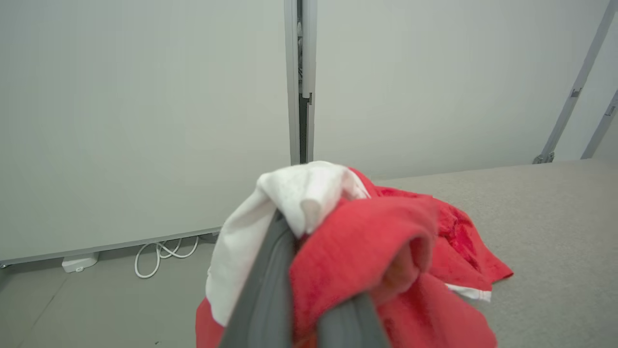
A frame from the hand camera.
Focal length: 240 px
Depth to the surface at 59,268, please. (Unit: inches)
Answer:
Roughly 28.6 in.
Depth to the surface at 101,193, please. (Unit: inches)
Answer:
Roughly 25.0 in.
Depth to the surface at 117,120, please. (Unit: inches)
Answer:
Roughly 22.0 in.
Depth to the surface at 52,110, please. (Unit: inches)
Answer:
Roughly 20.2 in.
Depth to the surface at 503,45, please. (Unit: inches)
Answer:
Roughly 27.4 in.
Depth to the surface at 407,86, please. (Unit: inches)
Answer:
Roughly 27.5 in.
